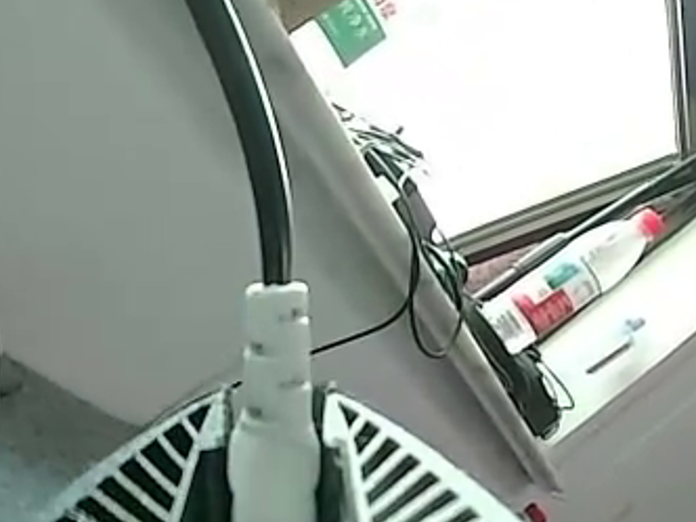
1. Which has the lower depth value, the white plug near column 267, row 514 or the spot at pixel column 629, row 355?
The white plug near column 267, row 514.
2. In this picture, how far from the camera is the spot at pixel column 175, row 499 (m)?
~0.11 metres.
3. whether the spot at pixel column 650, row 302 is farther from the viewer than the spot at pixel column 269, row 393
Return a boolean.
True
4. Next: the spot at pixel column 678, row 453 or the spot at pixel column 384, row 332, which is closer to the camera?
The spot at pixel column 384, row 332.
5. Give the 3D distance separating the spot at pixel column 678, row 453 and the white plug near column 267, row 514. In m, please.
~1.88 metres.
